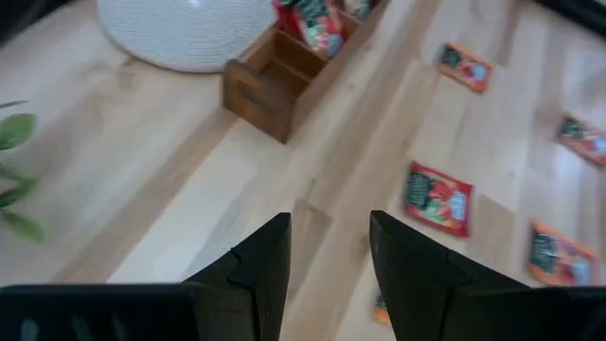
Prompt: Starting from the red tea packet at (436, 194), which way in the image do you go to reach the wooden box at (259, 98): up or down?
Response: up

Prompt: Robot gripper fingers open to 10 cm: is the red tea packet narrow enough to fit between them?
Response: Yep.

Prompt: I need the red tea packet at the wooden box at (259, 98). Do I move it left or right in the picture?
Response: left

